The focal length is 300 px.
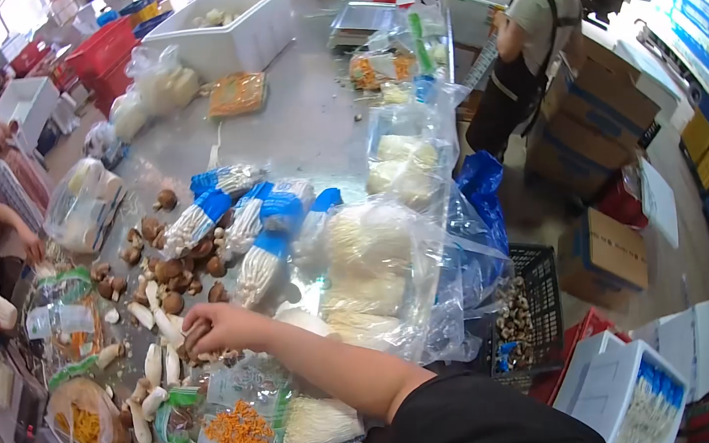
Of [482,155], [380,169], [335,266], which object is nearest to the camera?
[335,266]

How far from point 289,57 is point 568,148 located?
4.808 ft

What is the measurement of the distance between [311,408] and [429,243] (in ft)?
1.12

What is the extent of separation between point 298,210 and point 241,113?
1.572 feet

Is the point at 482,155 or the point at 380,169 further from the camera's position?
the point at 482,155

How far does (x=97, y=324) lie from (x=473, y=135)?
5.123 feet

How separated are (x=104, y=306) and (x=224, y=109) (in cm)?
69.6

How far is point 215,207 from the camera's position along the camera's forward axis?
0.60 m

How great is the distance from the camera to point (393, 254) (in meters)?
0.48

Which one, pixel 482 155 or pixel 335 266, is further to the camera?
pixel 482 155

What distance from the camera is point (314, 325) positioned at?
48.5 cm

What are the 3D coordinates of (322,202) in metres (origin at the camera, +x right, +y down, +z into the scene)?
(-0.067, -0.039, 0.624)

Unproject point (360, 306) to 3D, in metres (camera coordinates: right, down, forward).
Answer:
(0.012, 0.144, 0.500)

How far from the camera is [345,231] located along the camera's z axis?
0.48 m

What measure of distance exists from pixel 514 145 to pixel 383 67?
125.8 centimetres

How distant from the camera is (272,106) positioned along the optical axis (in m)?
0.93

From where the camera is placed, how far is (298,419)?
0.43m

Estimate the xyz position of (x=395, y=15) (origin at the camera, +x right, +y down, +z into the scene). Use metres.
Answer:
(0.196, -0.833, 1.023)

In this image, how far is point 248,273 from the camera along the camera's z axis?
53.5 centimetres

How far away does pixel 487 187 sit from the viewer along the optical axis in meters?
0.80

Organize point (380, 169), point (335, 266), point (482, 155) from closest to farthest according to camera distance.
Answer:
point (335, 266) < point (380, 169) < point (482, 155)

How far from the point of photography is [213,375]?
47.4 cm
